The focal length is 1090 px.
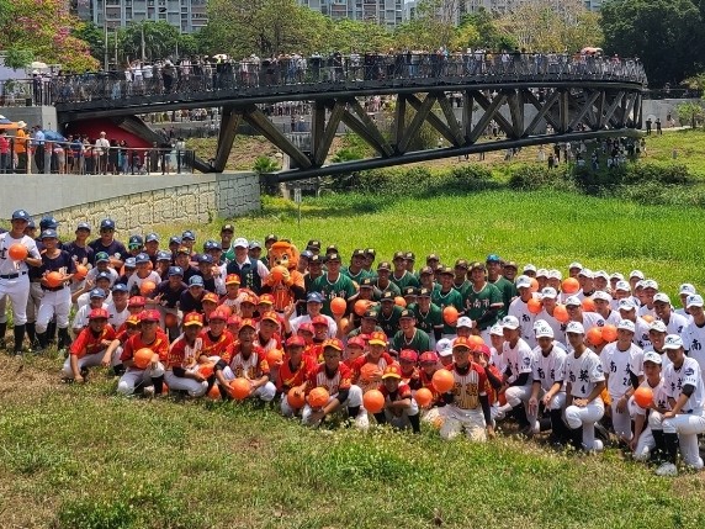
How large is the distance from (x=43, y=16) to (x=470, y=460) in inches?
1460

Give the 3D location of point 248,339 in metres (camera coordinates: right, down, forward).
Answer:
(-1.23, 0.89, 13.08)

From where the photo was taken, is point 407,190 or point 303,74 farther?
point 407,190

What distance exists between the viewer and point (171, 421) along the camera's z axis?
11956mm

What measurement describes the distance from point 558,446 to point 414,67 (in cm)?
2705

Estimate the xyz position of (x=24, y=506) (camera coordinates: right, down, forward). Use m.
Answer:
(-2.80, 2.06, 9.53)

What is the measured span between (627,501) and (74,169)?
69.6 ft

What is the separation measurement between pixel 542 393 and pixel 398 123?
2789cm

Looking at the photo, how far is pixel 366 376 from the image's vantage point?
12.3 m

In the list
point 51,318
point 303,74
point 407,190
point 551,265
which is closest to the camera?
point 51,318

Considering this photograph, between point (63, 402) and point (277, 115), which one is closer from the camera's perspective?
point (63, 402)

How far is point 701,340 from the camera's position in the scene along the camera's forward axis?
41.3 ft

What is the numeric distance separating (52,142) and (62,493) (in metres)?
18.9

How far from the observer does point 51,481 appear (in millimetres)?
9981

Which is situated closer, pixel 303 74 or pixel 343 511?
pixel 343 511

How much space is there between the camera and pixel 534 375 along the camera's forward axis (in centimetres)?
1289

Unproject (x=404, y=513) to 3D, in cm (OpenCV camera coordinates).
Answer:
(46, 218, 957)

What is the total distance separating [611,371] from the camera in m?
12.5

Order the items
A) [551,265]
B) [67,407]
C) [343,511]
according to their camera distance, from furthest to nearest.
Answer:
[551,265] > [67,407] > [343,511]

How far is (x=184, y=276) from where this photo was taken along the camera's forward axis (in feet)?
51.2

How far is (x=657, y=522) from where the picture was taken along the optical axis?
9.50 meters

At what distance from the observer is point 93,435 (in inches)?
441

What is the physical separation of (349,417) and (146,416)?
2227mm
